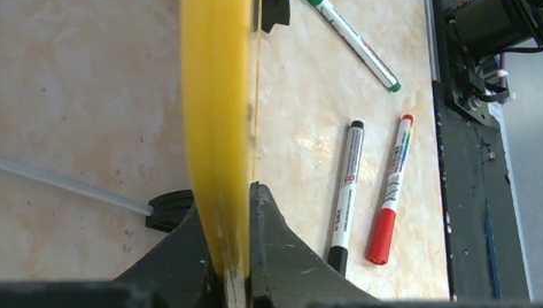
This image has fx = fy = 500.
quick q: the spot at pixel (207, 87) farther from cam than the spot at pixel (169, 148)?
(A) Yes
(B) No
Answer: B
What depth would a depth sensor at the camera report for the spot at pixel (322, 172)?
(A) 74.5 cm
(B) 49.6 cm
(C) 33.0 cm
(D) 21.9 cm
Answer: C
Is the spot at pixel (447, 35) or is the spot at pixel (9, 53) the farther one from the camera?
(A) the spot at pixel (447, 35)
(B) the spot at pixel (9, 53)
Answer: A
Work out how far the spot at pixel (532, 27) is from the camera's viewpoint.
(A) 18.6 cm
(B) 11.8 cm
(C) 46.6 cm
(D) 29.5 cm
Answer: C
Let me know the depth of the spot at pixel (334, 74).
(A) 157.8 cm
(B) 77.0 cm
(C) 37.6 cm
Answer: C
